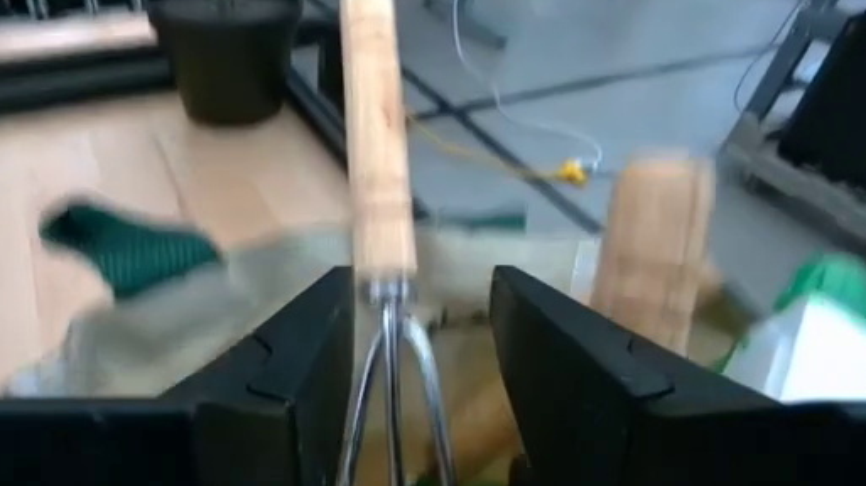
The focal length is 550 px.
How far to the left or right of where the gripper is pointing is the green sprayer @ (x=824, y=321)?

right 7.2cm

